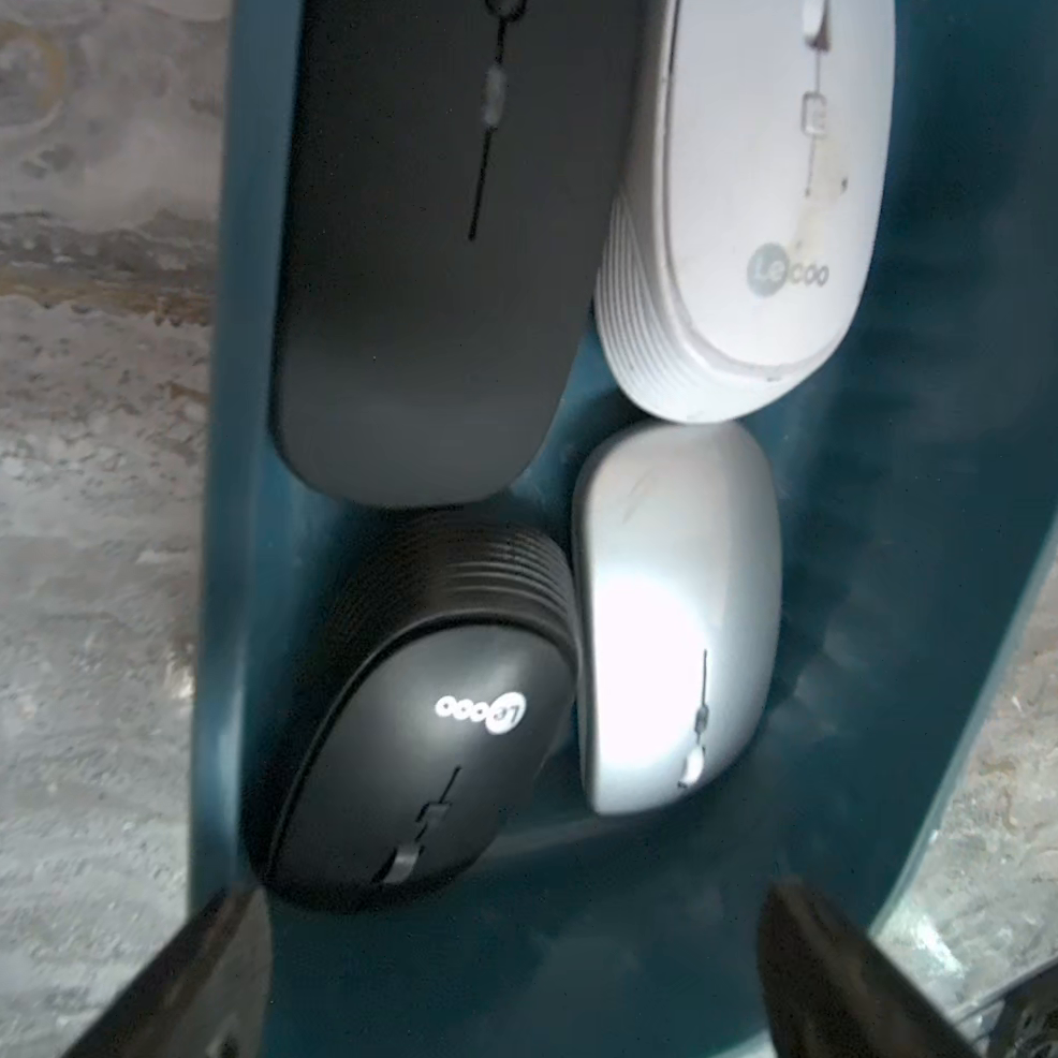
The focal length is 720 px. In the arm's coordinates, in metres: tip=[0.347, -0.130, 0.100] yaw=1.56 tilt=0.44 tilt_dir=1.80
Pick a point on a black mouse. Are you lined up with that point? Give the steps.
Black mouse: at (436, 698)
Spot straight below the gripper: (402, 685)
Error right in the image ≈ 0.006 m
Error up in the image ≈ -0.004 m
Image right, in the arm's axes = (cos(yaw), sin(yaw)) = (cos(1.56), sin(1.56)) = (0.011, 1.000)
Image up, in the arm's axes = (-sin(yaw), cos(yaw)) = (-1.000, 0.011)
Move = error right × image right + error up × image up = 0.006 × (0.011, 1.000) + (-0.004) × (-1.000, 0.011) = (0.004, 0.006) m
Target = tip + move = (0.347, -0.130) + (0.004, 0.006) = (0.351, -0.124) m
Distance to move = √(0.004² + 0.006²) = 0.007 m
Lined up (within 0.02 m)? 0.007 < 0.02, so yes
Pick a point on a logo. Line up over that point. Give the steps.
Logo: at (500, 716)
Spot straight below the gripper: (402, 685)
Error right in the image ≈ 0.020 m
Error up in the image ≈ -0.012 m
Image right, in the arm's axes = (cos(yaw), sin(yaw)) = (cos(1.56), sin(1.56)) = (0.011, 1.000)
Image up, in the arm's axes = (-sin(yaw), cos(yaw)) = (-1.000, 0.011)
Move = error right × image right + error up × image up = 0.020 × (0.011, 1.000) + (-0.012) × (-1.000, 0.011) = (0.012, 0.020) m
Target = tip + move = (0.347, -0.130) + (0.012, 0.020) = (0.359, -0.110) m
Distance to move = √(0.012² + 0.020²) = 0.023 m
Lined up already (within 0.02 m)? 0.023 ≥ 0.02, so no
